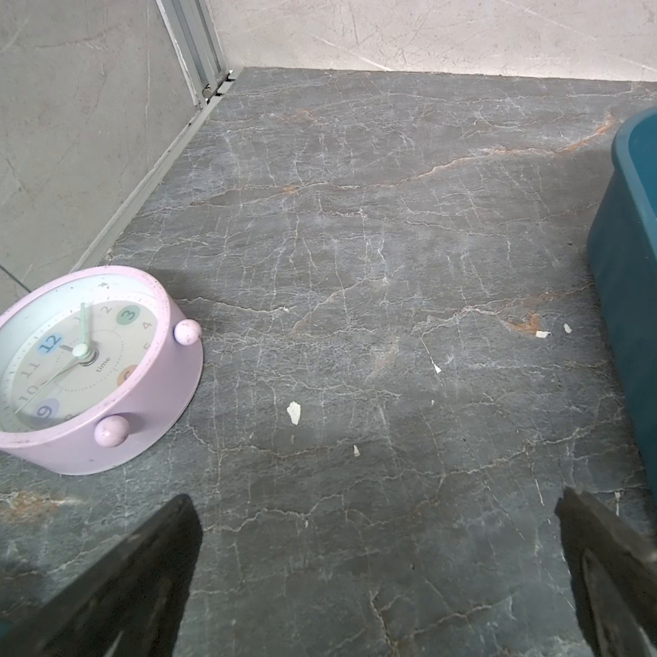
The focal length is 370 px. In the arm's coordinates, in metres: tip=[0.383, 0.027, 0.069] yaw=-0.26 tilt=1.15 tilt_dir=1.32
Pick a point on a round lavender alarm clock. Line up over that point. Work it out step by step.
Round lavender alarm clock: at (77, 369)
Spot straight below the gripper: (383, 556)
Error right in the image ≈ -0.135 m
Error up in the image ≈ 0.064 m
Image right, in the arm's axes = (cos(yaw), sin(yaw)) = (cos(-0.26), sin(-0.26)) = (0.966, -0.257)
Image up, in the arm's axes = (-sin(yaw), cos(yaw)) = (0.257, 0.966)
Move = error right * image right + error up * image up = -0.135 * (0.966, -0.257) + 0.064 * (0.257, 0.966) = (-0.114, 0.097) m
New position = tip + move = (0.383, 0.027) + (-0.114, 0.097) = (0.269, 0.124) m
Distance to move = sqrt((-0.114)^2 + 0.097^2) = 0.150 m
Lined up before the move (within 0.02 m)? 0.150 >= 0.02, so no
